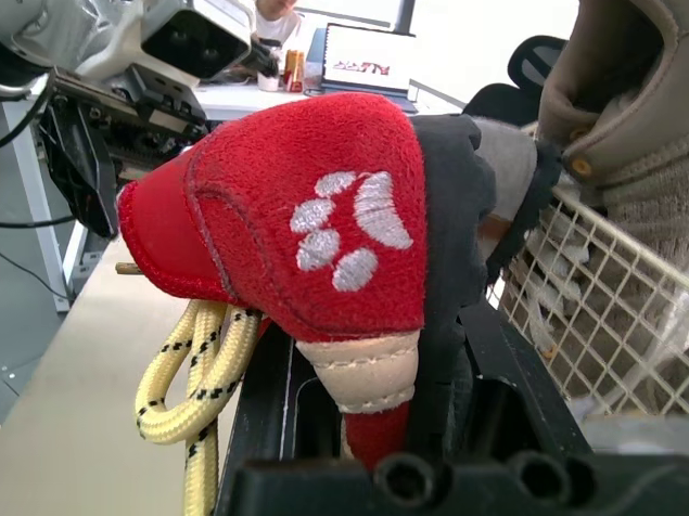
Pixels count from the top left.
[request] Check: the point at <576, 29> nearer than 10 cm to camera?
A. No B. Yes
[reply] A. No
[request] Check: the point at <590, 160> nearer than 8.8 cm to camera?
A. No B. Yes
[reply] A. No
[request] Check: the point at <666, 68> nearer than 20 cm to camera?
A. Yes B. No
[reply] A. Yes
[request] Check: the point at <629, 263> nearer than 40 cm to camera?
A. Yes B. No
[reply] A. Yes
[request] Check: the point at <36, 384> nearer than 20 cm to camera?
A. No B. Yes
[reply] A. No
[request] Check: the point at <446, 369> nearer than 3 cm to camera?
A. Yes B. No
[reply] B. No
